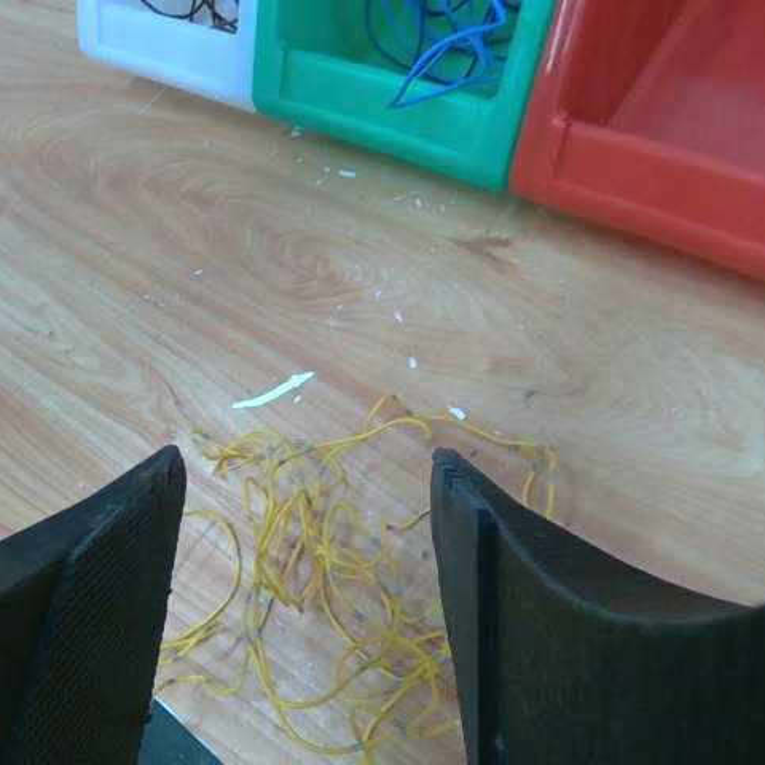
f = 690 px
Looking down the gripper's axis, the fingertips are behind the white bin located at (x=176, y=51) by 23.6 cm.
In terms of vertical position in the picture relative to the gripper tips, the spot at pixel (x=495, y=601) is further down.
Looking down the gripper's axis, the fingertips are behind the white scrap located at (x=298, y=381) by 9.0 cm.
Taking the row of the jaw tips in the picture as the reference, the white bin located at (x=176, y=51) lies above it.
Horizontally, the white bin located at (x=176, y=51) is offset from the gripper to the left.
